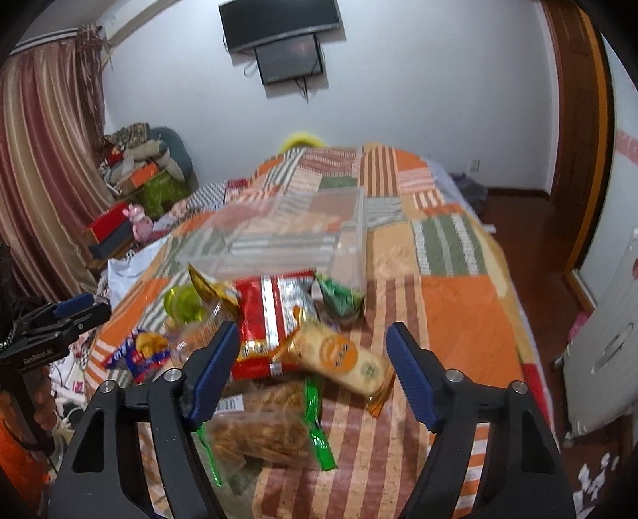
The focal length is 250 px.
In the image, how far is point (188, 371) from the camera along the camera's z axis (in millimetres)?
72

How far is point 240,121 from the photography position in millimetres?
1456

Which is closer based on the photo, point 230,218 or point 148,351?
point 148,351

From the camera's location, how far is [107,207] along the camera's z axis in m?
1.34

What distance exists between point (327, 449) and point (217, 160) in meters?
1.92

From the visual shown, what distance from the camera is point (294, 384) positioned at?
0.18m

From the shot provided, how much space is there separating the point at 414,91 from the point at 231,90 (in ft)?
3.97

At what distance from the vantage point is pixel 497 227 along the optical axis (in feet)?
4.12

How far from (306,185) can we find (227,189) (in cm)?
60.8

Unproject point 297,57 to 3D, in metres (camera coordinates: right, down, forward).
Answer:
(-0.088, -1.247, 1.090)

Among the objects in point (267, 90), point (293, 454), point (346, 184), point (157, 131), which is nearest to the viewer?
point (293, 454)

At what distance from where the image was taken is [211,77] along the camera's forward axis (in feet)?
4.05

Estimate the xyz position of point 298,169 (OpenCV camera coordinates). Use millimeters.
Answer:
(-43, -293, 721)

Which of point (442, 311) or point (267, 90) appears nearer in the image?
point (442, 311)

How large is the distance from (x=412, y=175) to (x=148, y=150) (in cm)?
177.1

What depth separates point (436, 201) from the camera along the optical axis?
52.0 centimetres

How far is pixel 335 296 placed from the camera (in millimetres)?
237
